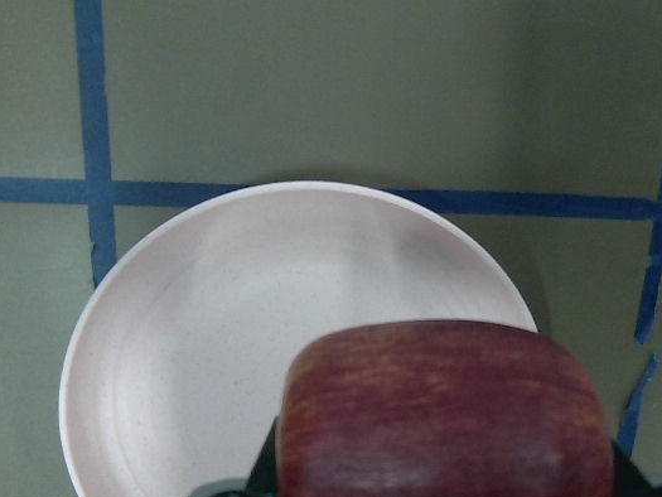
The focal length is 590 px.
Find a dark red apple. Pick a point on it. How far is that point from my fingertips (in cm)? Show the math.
Where the fingertips would meet: at (433, 443), depth ≈ 15.9 cm
Dark red apple: at (447, 466), depth ≈ 11.5 cm
Forward = object depth - fingertip depth = 11.5 - 15.9 = -4.4 cm
Right of the fingertips ≈ -0.1 cm
Down from the fingertips ≈ -0.6 cm
Straight-line distance = √(forward² + right² + down²) = √((-4.4)² + (-0.1)² + (-0.6)²) = 4.4 cm
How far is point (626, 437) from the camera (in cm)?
29.0
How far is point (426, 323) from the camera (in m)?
0.144
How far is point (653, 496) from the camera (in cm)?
10.8
